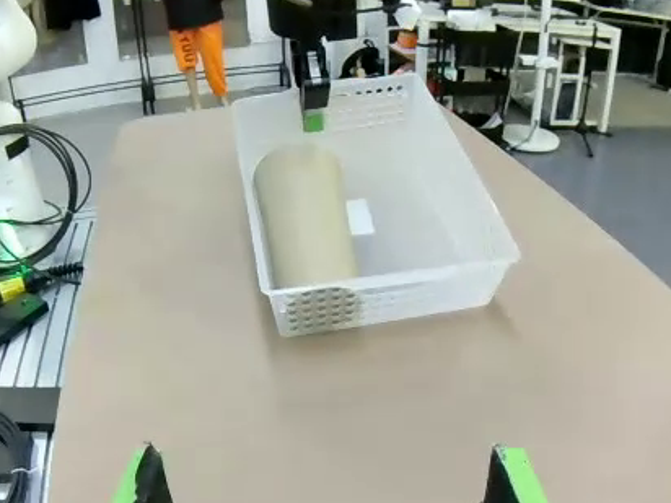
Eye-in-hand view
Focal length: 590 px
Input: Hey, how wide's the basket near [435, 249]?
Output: About 21.7 centimeters.
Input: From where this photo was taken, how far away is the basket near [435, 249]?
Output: About 62.0 centimeters.
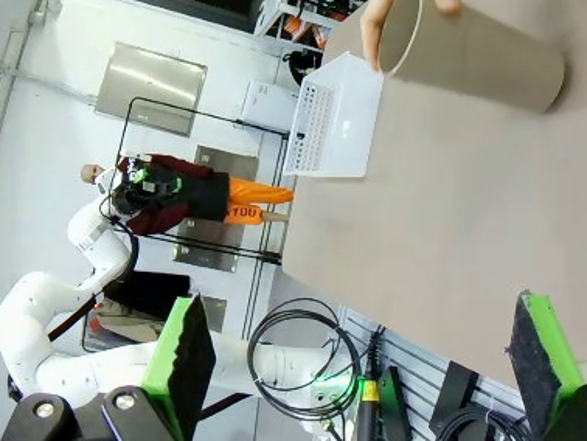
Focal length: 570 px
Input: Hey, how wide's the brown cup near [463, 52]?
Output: About 7.3 centimeters.
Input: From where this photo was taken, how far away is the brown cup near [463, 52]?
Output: About 46.8 centimeters.
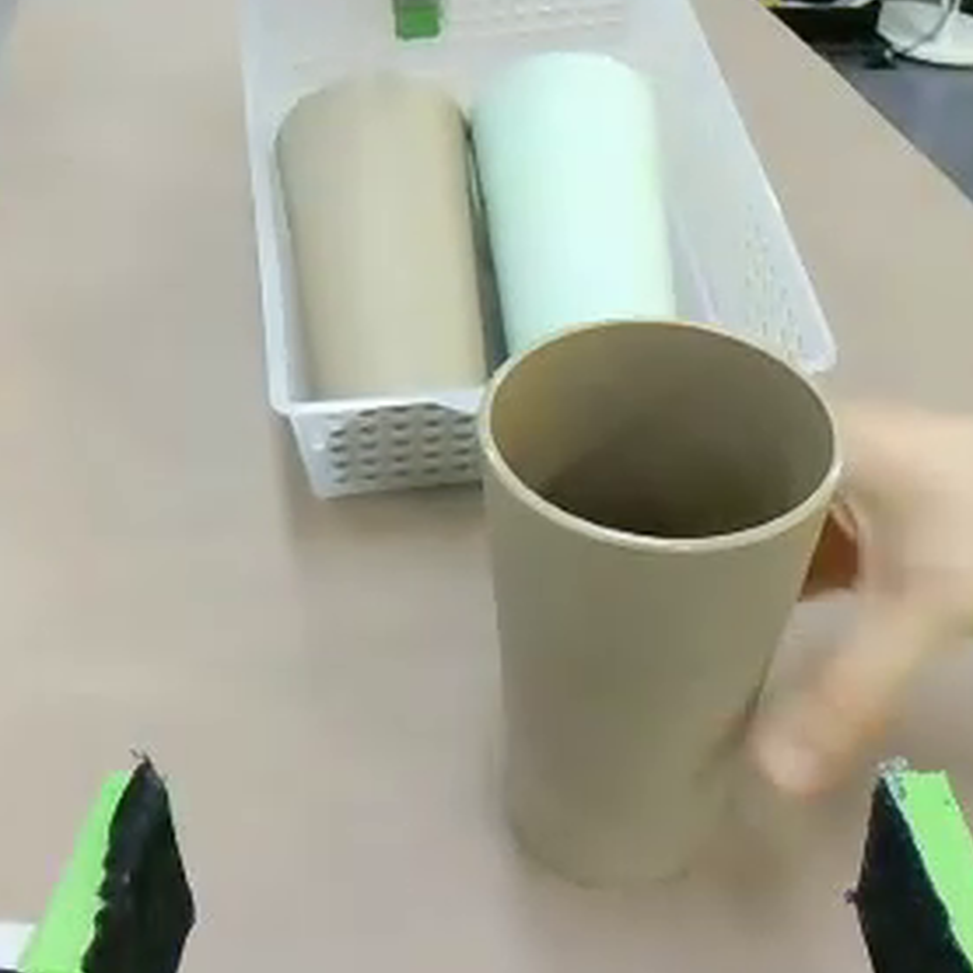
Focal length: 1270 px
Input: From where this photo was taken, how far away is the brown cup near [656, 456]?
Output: About 35.4 centimeters.
